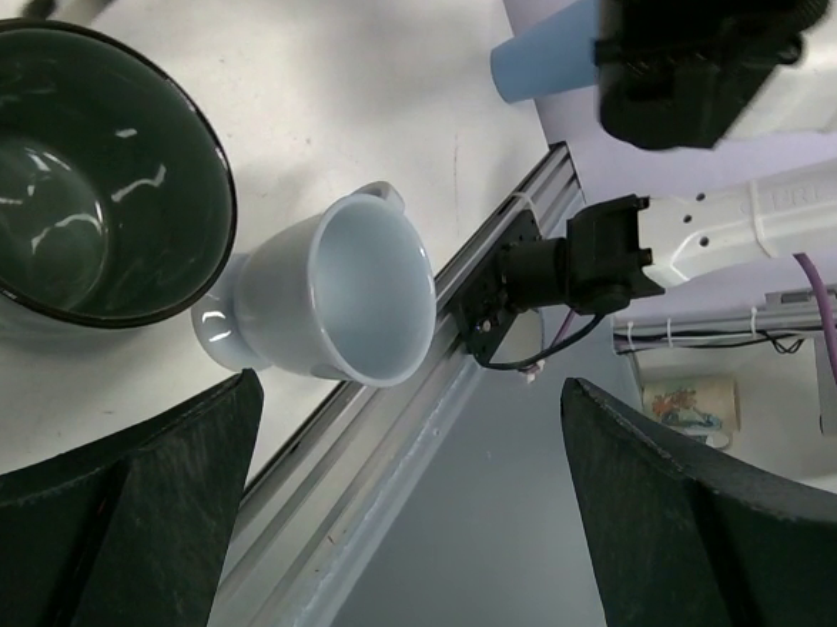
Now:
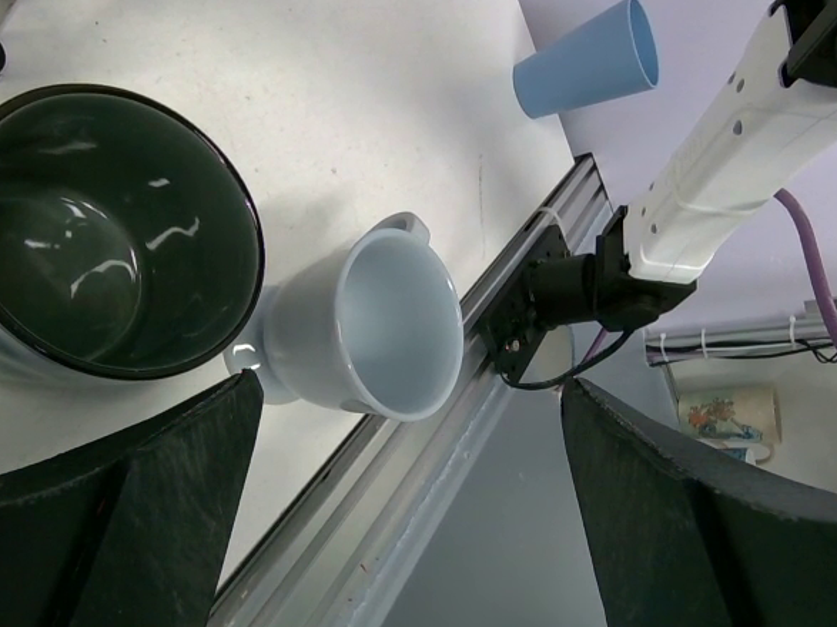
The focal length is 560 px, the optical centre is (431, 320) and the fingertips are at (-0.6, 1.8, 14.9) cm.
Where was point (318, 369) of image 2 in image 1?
[289, 334]
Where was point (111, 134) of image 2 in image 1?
[77, 79]
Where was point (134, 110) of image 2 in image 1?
[104, 53]
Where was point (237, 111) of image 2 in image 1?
[210, 74]
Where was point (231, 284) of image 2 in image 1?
[202, 236]
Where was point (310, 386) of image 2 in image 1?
[281, 351]
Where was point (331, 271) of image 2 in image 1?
[304, 235]
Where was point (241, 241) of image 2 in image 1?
[213, 194]
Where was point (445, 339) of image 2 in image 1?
[418, 307]
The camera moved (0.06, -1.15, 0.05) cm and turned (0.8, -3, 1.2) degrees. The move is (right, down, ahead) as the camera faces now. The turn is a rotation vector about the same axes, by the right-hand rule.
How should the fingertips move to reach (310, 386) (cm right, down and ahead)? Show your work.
Same point in image 1: (281, 351)
Lens distortion: small
Without the rotation = (281, 351) rotated by (-0.8, 3, -1.2) degrees = (313, 361)
Shift in y = 361 - 386 = -25 px
Pixels from centre = 361 - 320 = 41 px
Depth = (focal length · move down - pixels from centre · move ahead) / shift = (560 · (-1.15) - 41 · 0.05) / (-25) = (-644 - 2.05) / (-25) = -646.05 / (-25) = 25.8 cm
Right of the camera = (x - centre x) · depth / focal length = (310 - 431) · 25.8 / 560 = -5.6 cm
Down from the camera = (y - centre y) · depth / focal length = (386 - 320) · 25.8 / 560 = 3.0 cm
From the fingertips = (right, down, depth) - fingertips = (-5.6, 3.0, 25.8) - (-0.6, 1.8, 14.9) = (-5.0, 1.2, 10.9) cm
Would the fingertips close on that exact spot? no
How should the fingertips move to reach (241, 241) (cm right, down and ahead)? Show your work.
Same point in image 1: (213, 194)
Lens distortion: small
Without the rotation = (213, 194) rotated by (-0.8, 3, -1.2) degrees = (244, 209)
Shift in y = 209 - 241 = -32 px
Pixels from centre = 209 - 320 = -111 px
Depth = (focal length · move down - pixels from centre · move ahead) / shift = (560 · (-1.15) - (-111) · 0.05) / (-32) = (-644 - (-5.55)) / (-32) = -638.45 / (-32) = 20.0 cm
Right of the camera = (x - centre x) · depth / focal length = (241 - 431) · 20.0 / 560 = -6.8 cm
Down from the camera = (y - centre y) · depth / focal length = (241 - 320) · 20.0 / 560 = -2.8 cm
From the fingertips = (right, down, depth) - fingertips = (-6.8, -2.8, 20.0) - (-0.6, 1.8, 14.9) = (-6.2, -4.6, 5.1) cm
Would the fingertips close on that exact spot? no
